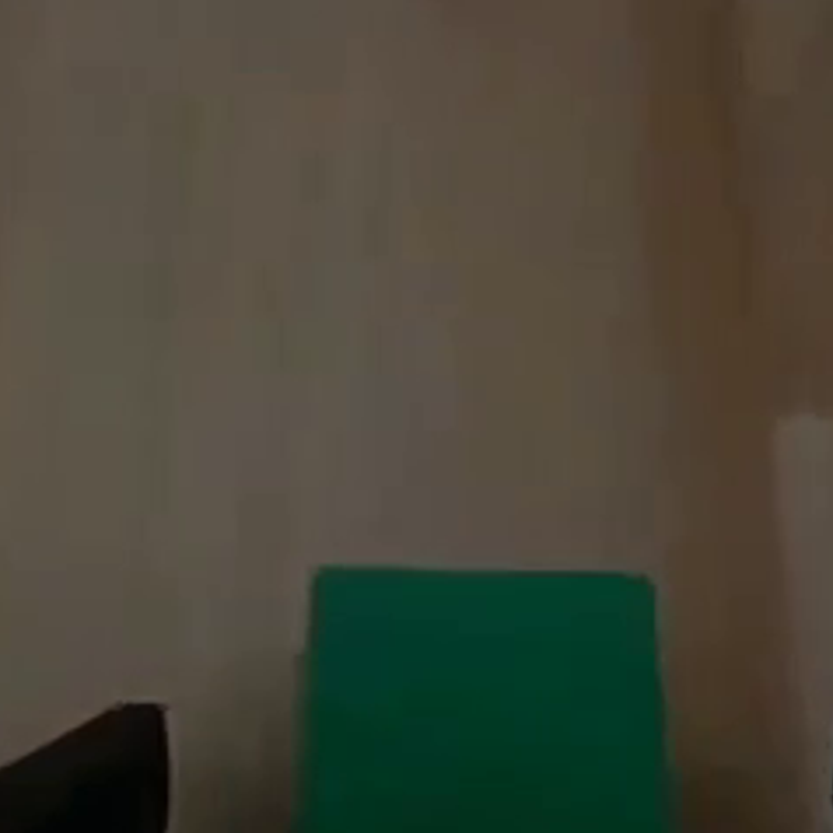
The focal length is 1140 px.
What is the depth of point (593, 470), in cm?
13.3
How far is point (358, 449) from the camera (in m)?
0.131
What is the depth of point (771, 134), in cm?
14.9
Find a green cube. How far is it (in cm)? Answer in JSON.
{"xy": [488, 761], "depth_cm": 9.2}
